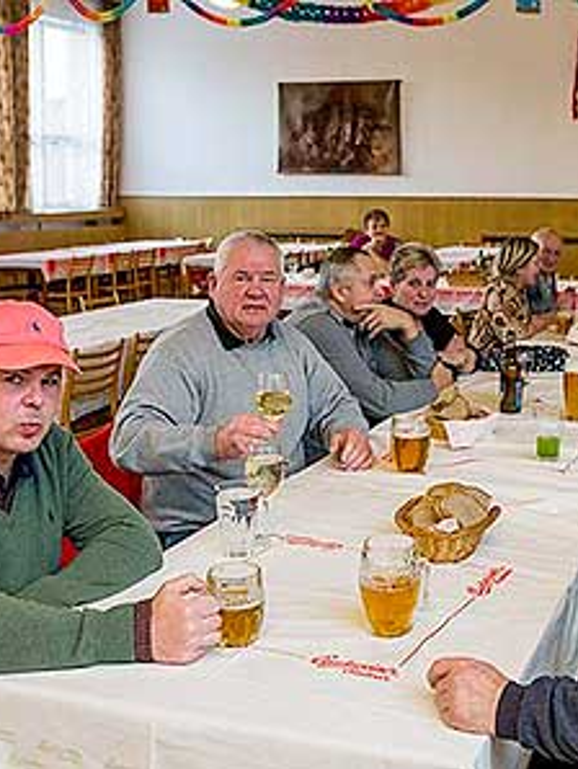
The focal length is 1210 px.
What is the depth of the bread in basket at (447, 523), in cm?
237.1
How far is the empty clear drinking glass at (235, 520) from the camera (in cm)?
227.1
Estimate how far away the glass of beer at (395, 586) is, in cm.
186.3
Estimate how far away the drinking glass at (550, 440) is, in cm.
307.8
